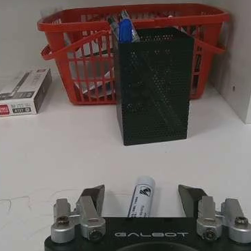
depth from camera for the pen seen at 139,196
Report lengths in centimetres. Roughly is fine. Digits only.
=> 21
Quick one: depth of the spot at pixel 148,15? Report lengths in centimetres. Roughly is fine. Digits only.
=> 48
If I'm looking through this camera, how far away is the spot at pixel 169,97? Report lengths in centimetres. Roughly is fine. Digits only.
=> 27
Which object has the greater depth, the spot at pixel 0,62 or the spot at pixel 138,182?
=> spot at pixel 0,62
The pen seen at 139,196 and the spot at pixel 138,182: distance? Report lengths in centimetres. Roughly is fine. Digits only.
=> 2
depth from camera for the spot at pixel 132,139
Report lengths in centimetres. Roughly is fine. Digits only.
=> 29
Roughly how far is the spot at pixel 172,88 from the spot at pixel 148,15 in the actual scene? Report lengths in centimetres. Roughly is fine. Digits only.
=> 26
